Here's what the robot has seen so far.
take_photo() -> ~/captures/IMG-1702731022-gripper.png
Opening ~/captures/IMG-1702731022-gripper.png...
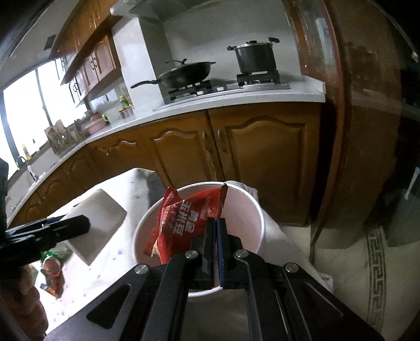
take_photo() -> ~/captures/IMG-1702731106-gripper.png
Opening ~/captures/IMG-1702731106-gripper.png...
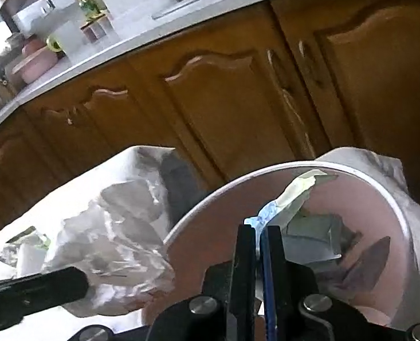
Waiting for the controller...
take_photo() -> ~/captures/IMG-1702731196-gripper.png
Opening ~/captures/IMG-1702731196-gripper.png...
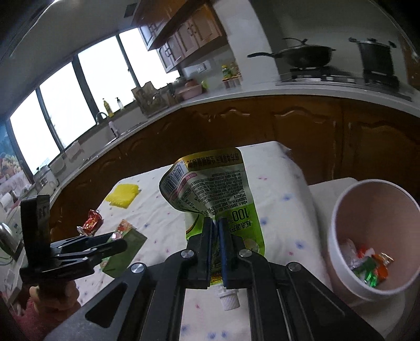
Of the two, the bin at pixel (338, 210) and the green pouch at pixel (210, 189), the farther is the bin.
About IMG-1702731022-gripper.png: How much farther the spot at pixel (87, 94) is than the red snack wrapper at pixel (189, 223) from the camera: 105.0 cm.
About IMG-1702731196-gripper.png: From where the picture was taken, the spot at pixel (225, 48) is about 118.7 cm away.
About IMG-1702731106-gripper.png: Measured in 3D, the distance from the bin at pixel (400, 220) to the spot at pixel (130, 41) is 80.3 cm.
